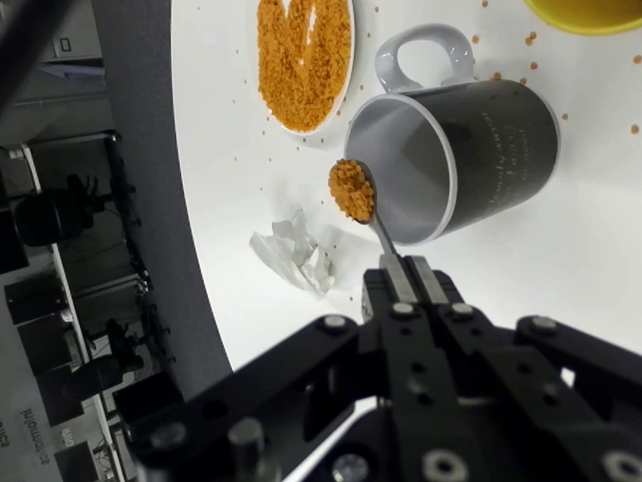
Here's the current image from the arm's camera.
[request] Hey, how wide's the white tissue at 290,252 (millimetres)? Roughly is fine.
[reply] 59 mm wide.
[request] Between the white tissue at 290,252 and the dark mug at 455,142, what's the distance (millimetres)? Roughly is fine.
[reply] Roughly 335 mm.
[request] Compute the real length of the white tissue at 290,252. I need it in millimetres. Roughly is fine.
[reply] Maybe 93 mm.
[request] Quick one: the shallow white dish at 252,55 or the dark mug at 455,142, which is farther out from the camera?
[reply] The shallow white dish is further.
